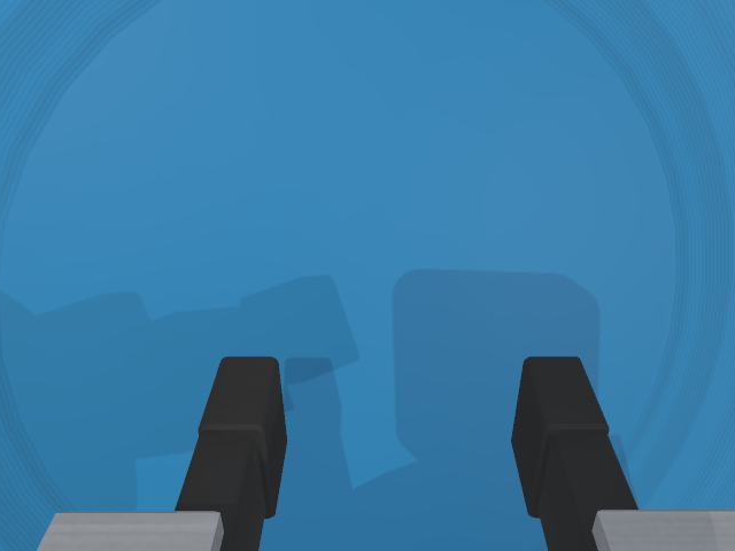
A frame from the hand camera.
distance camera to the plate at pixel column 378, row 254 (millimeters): 129
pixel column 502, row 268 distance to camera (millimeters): 136
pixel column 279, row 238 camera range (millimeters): 123
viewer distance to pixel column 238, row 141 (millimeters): 118
